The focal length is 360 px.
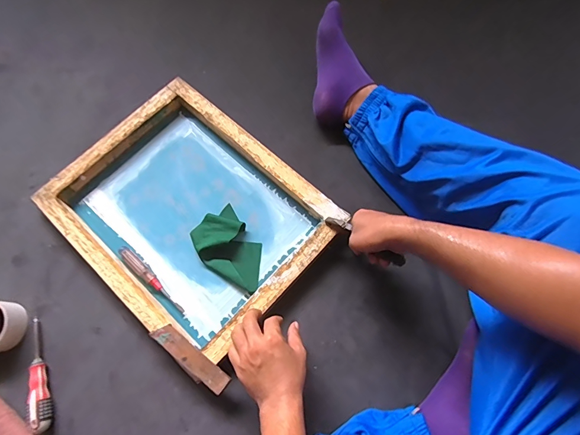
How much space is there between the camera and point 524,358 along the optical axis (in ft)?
1.388

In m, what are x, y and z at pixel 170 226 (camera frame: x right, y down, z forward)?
(-0.230, 0.017, 0.692)

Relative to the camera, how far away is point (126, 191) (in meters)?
0.709

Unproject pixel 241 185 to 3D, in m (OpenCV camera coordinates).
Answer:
(-0.096, -0.062, 0.708)

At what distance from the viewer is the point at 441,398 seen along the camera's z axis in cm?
51.5

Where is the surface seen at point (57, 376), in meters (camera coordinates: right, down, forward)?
(-0.388, 0.266, 0.600)

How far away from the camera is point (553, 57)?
0.731 meters

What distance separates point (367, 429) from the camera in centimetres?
51.7

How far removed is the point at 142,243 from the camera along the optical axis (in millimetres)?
675

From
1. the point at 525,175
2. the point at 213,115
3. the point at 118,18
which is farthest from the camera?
the point at 118,18

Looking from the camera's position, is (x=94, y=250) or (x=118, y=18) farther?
(x=118, y=18)

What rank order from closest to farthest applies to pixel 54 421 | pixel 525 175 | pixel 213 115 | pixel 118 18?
pixel 525 175 < pixel 54 421 < pixel 213 115 < pixel 118 18

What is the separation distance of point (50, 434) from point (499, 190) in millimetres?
785

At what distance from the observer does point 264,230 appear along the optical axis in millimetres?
677

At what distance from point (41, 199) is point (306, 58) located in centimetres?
60.8

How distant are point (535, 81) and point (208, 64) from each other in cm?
71.0

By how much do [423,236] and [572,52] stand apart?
1.909 feet

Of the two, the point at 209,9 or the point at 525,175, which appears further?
the point at 209,9

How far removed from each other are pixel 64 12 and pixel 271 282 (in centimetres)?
79.3

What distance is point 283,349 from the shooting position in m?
0.505

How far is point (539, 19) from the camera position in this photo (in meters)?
0.769

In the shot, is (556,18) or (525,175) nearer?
(525,175)

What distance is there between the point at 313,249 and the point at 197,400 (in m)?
0.316
